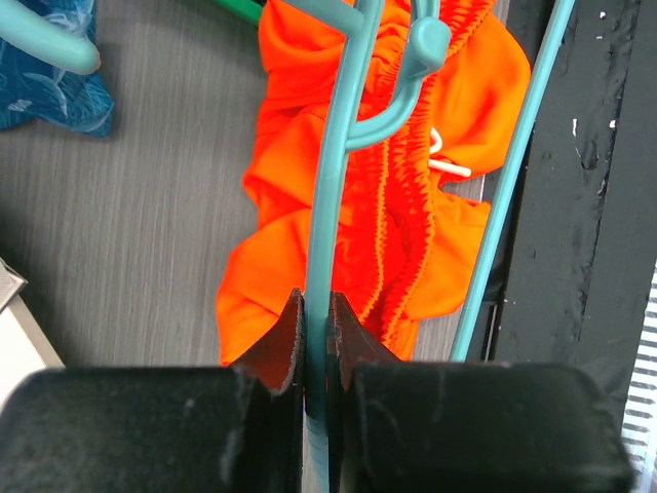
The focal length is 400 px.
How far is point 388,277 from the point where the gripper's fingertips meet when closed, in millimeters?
115

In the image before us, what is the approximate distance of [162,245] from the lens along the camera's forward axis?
1.215ft

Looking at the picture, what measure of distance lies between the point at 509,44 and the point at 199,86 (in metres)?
0.264

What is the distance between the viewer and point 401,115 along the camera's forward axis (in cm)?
11.2

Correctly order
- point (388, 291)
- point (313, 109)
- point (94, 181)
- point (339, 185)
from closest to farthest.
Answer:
point (339, 185)
point (388, 291)
point (313, 109)
point (94, 181)

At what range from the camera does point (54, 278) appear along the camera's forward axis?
0.389m

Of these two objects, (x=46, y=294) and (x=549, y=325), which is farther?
(x=46, y=294)

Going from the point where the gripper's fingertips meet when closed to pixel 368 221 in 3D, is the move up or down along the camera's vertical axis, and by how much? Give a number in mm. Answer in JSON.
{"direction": "up", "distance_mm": 37}

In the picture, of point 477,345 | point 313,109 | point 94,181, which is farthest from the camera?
point 94,181

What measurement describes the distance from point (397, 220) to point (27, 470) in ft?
0.814

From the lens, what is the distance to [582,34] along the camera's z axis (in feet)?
1.028

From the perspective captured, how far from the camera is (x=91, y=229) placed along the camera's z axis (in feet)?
1.254

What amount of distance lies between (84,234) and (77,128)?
102mm

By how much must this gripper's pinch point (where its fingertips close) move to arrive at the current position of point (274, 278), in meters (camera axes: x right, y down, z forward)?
(-0.038, 0.004, 0.154)

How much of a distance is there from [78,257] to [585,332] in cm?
45.0

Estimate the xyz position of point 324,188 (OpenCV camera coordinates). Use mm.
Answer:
(-1, -16, 106)

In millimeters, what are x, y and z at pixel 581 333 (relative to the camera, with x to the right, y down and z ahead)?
(196, 66, 310)

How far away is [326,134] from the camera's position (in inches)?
4.11

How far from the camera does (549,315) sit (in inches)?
12.43

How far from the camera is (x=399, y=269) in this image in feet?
0.833

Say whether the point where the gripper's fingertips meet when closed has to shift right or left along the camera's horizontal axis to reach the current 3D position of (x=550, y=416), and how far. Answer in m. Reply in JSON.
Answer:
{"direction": "right", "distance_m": 0.021}

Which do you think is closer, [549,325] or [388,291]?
[388,291]

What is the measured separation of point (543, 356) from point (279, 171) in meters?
0.254

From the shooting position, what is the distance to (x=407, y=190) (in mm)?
264

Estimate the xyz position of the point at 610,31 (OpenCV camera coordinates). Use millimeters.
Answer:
(218, -169, 309)

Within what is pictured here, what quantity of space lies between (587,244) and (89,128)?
1.374 feet

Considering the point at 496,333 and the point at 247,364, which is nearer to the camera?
the point at 247,364
